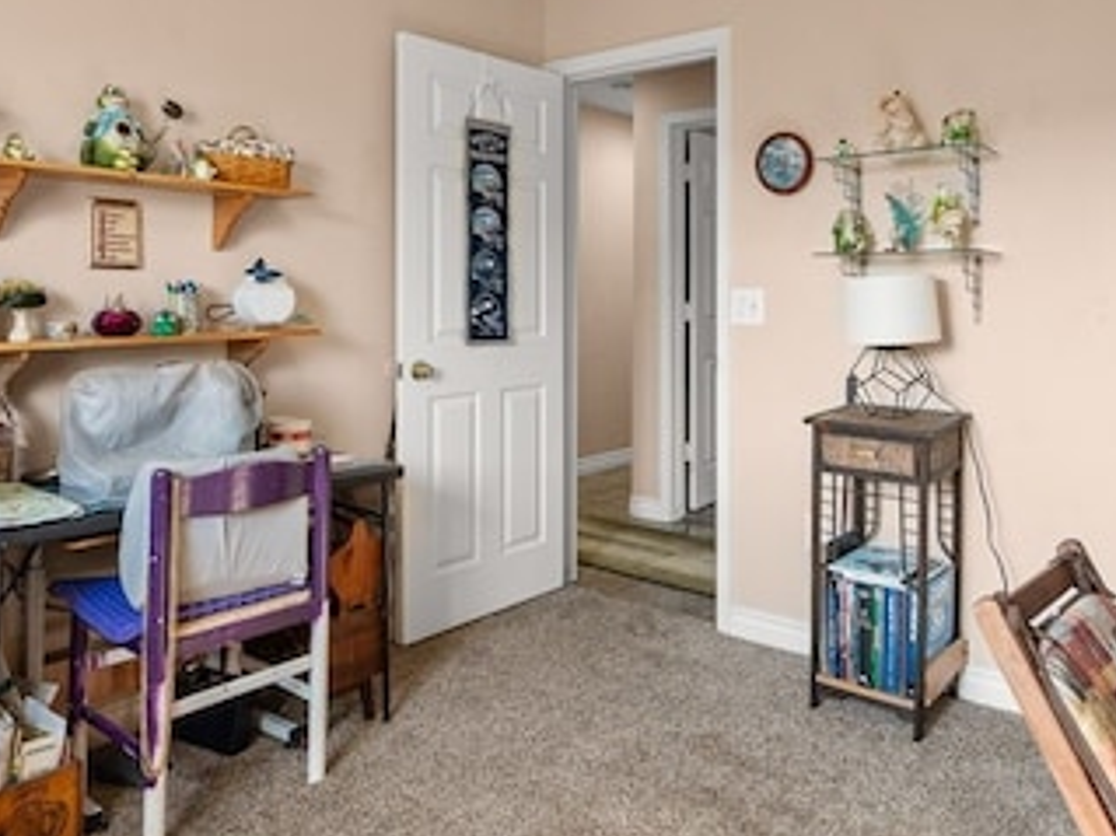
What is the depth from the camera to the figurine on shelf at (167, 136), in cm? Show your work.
Edge pixels: (171, 98), (168, 174)
Actual size across the view ≈ 22.0 cm
Apparent size = √((171 - 168)² + (174 - 98)²) = 76 px
Focal length ≈ 900 px
Depth = focal length × actual size / apparent size = 900 × 22.0 / 76 = 260.5 cm
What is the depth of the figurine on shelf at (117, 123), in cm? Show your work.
Edge pixels: (113, 86), (113, 171)
Actual size across the view ≈ 22.4 cm
Apparent size = 171 - 86 = 85 px
Depth = focal length × actual size / apparent size = 900 × 22.4 / 85 = 237.2 cm
